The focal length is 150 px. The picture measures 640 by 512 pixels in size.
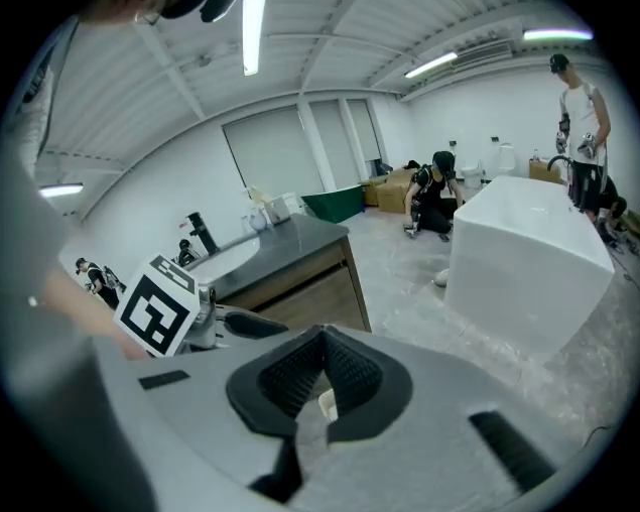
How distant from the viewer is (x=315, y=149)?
2.804m

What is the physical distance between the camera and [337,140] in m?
3.015

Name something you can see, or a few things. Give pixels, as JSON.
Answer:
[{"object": "large white block", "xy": [522, 250]}]

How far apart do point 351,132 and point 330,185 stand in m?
1.425

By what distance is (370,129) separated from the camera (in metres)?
3.124

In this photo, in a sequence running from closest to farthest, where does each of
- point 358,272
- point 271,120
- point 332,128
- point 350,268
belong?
1. point 350,268
2. point 358,272
3. point 271,120
4. point 332,128

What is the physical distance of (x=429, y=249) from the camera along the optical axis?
51.53 inches

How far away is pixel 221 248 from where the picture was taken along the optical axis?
0.581 m

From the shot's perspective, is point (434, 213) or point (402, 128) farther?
point (402, 128)

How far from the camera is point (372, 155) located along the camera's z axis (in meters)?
3.401

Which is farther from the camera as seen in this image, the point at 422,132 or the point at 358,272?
the point at 422,132

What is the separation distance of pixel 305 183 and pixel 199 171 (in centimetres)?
217.1

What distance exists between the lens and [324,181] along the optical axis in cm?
315.3

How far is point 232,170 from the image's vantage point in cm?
245.7

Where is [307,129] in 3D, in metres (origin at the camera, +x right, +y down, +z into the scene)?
(-0.255, -2.599, 2.611)

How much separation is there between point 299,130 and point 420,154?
11.647 ft

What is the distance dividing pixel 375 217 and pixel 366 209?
2.156ft

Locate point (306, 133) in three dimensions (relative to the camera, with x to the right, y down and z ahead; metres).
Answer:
(-0.282, -2.573, 2.704)
